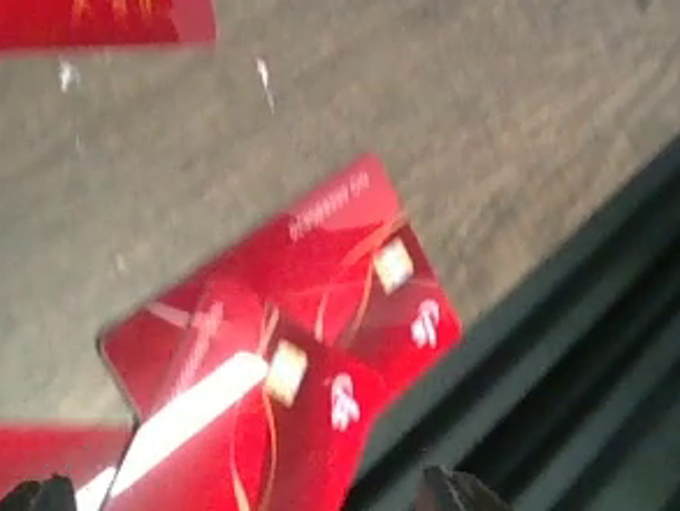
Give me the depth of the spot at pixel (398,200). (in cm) ~23.1 cm
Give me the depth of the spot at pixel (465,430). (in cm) ~24.8 cm
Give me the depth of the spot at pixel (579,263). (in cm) ~27.2 cm
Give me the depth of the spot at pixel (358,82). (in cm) ~22.6 cm
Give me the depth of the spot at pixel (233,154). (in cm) ~20.3 cm
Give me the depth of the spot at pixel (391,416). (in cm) ~23.2 cm
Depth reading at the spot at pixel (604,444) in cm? ~26.9 cm
